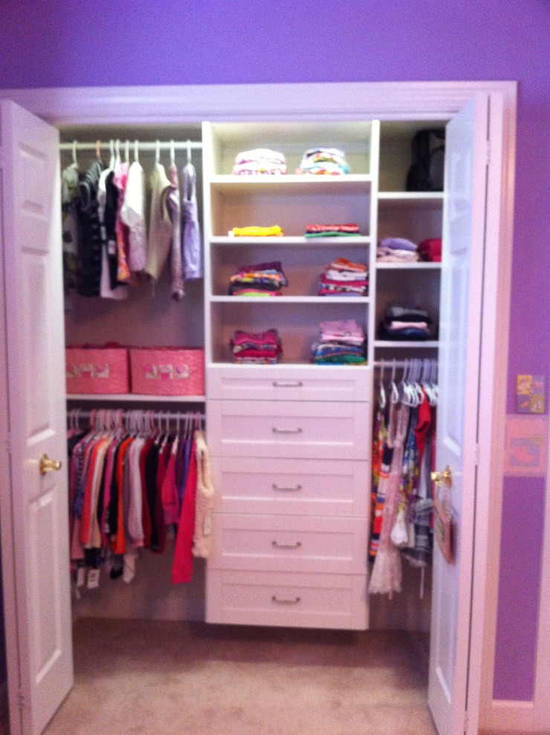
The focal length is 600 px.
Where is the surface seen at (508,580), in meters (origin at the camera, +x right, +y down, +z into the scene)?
(0.87, 0.79, 2.22)

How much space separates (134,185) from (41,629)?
69.9 inches

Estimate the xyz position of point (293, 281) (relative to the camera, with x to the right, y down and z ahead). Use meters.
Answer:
(0.09, -0.43, 3.00)

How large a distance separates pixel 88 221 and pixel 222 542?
153 centimetres

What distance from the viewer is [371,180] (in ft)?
8.27

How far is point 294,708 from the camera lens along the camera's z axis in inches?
94.3

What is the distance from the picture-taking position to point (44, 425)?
2152 millimetres

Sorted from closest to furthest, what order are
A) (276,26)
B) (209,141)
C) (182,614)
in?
(276,26), (209,141), (182,614)

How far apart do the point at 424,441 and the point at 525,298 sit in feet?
2.58

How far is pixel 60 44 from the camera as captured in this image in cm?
214

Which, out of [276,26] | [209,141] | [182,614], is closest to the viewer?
[276,26]

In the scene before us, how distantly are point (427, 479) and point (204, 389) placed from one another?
41.9 inches

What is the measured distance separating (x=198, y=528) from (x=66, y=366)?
97 centimetres

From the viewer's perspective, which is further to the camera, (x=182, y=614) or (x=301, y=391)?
(x=182, y=614)

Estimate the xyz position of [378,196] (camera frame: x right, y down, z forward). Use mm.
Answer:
(438, -724, 2525)

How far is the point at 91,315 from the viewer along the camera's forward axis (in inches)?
122

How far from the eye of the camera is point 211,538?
2.66m

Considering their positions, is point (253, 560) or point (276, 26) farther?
point (253, 560)

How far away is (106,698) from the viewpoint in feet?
8.02

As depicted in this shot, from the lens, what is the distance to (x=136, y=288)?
3053 millimetres

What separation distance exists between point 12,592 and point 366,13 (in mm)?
2314

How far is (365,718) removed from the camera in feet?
7.69

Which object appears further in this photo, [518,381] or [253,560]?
[253,560]
